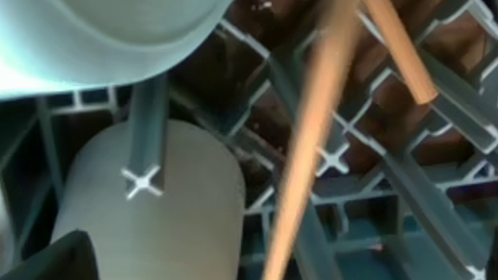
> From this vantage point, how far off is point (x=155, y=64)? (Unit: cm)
12.7 cm
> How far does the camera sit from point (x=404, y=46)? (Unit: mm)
143 mm
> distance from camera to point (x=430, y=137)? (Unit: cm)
25.8 cm
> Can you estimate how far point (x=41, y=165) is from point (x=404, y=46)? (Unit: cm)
15.7 cm
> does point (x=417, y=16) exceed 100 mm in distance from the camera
yes
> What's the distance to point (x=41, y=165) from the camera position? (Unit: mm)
226 mm
